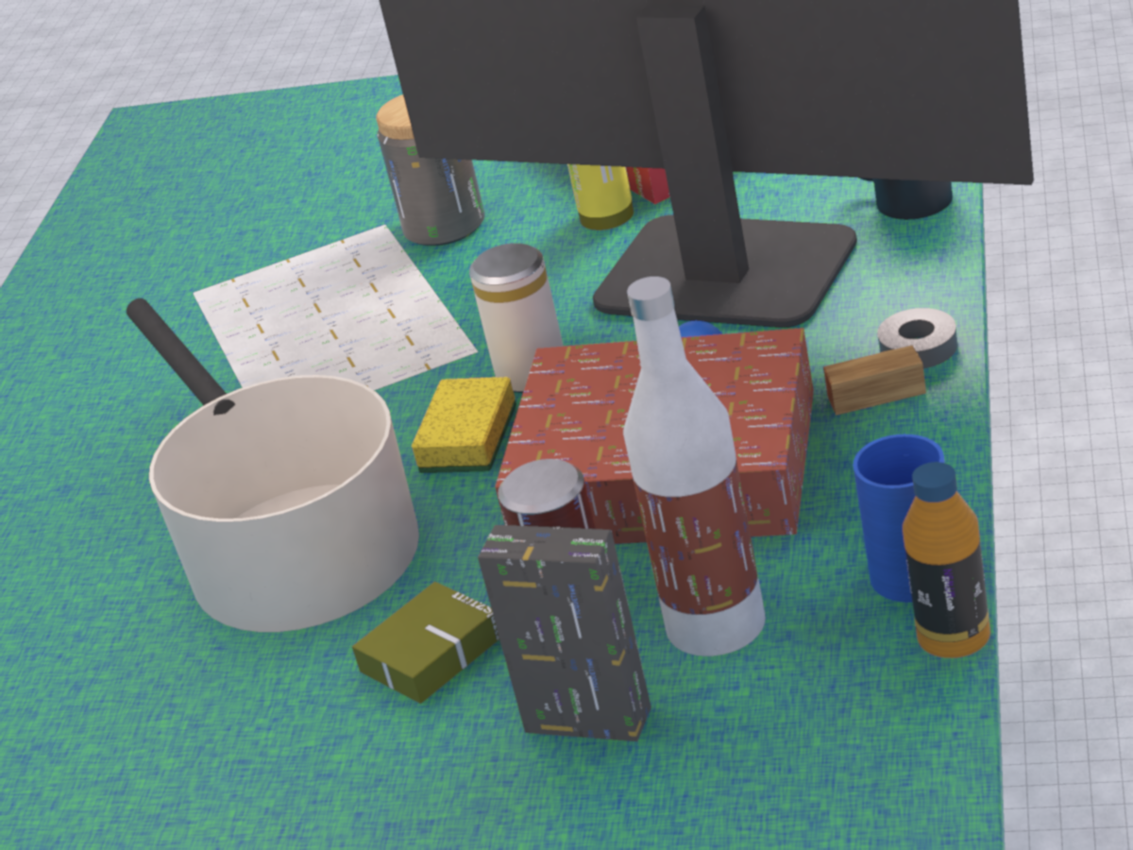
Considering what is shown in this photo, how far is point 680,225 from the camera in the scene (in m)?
2.09

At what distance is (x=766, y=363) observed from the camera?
188.5 centimetres

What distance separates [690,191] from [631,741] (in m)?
0.62

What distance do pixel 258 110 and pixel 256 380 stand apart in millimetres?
597

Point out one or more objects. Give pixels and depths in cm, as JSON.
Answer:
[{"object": "bottle", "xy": [945, 566], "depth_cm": 159.4}, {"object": "jar", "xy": [427, 184], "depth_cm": 224.8}]

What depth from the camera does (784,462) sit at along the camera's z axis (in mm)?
1766

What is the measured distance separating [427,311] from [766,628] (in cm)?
61.9

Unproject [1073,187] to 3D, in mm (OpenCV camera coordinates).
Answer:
(877, -411, 3927)

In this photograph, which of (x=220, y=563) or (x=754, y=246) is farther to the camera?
(x=754, y=246)

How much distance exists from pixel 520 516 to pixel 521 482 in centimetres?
3.3

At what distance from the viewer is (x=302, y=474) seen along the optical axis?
1.97 m

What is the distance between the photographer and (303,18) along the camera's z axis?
5.20 metres

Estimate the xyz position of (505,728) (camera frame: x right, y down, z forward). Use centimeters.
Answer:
(-4.5, 22.4, 167.1)

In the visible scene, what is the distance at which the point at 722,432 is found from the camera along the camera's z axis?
5.259 feet

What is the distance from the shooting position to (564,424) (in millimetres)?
1867

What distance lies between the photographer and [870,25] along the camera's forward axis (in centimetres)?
191.8

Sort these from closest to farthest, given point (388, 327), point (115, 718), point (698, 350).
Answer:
point (115, 718) → point (698, 350) → point (388, 327)

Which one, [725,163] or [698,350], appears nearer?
[698,350]
